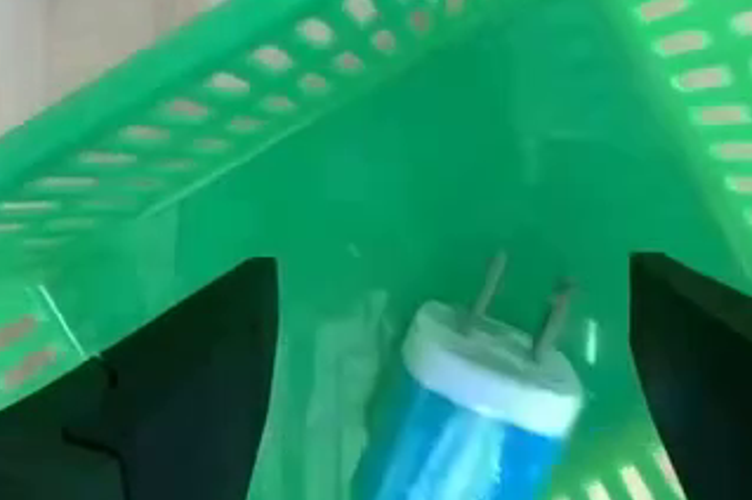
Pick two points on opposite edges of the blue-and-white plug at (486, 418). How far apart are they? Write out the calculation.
Actual span ≈ 3.3 cm
Edge pixels: (396, 378), (562, 452)
Span in pixels = sqrt((562 - 396)^2 + (452 - 378)^2) = 182 px
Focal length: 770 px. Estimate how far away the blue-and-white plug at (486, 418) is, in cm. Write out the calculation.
Depth = focal length * actual span / span in pixels = 770 * 3.3 / 182 = 14.0 cm
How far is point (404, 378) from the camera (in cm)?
14.5
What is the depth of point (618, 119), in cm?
15.5
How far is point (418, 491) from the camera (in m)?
0.137
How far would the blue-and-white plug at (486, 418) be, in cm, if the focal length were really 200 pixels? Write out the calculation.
Depth = focal length * actual span / span in pixels = 200 * 3.3 / 182 = 3.6 cm
